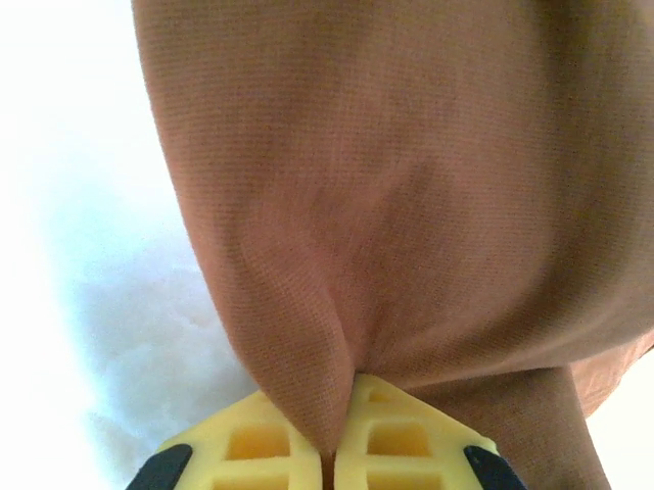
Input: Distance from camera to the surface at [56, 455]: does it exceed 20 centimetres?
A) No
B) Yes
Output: A) No
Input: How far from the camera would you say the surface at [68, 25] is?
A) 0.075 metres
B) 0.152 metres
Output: A) 0.075 metres
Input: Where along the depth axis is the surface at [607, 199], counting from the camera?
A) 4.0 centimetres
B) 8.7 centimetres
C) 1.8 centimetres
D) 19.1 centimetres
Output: B) 8.7 centimetres
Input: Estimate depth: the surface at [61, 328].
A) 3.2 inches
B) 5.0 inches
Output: A) 3.2 inches
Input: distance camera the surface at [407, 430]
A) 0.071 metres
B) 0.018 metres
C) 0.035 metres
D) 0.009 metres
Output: A) 0.071 metres
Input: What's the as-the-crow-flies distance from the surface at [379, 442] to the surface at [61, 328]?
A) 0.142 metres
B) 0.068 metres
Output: B) 0.068 metres
